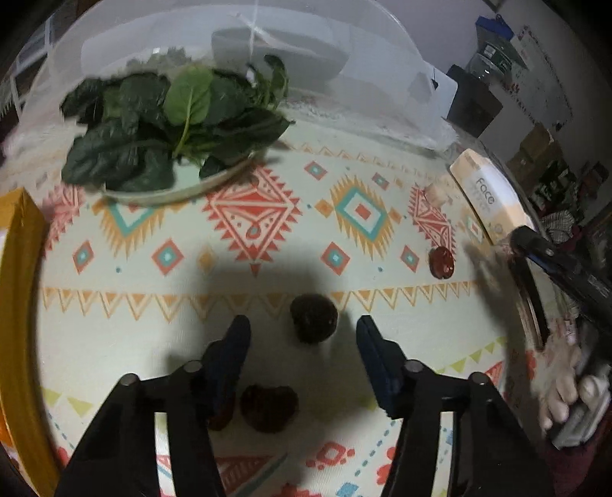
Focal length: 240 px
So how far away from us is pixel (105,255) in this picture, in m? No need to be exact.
0.12 metres
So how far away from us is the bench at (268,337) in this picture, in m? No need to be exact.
0.13 metres
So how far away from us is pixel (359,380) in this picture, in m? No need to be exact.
0.13 metres
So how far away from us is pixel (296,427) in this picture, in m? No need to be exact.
0.11 metres
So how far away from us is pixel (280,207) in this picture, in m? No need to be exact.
0.17 metres
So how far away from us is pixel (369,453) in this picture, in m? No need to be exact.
0.11 metres
